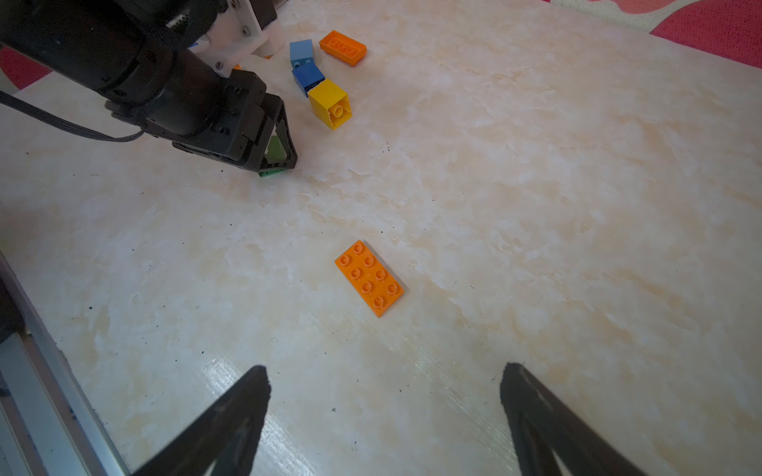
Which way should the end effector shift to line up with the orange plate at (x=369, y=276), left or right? The answer is left.
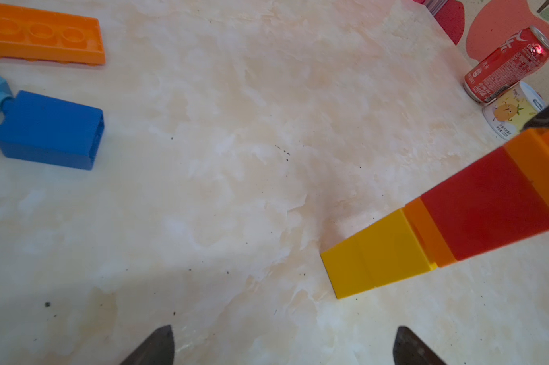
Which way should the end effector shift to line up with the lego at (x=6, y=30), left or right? The answer is left.
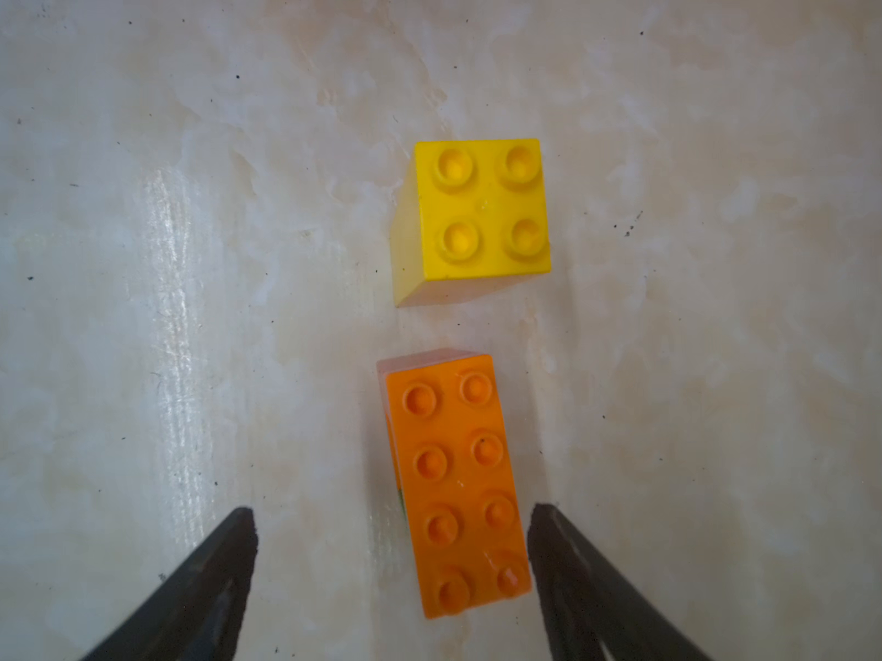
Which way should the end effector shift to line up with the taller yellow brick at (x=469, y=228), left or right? The answer is right.
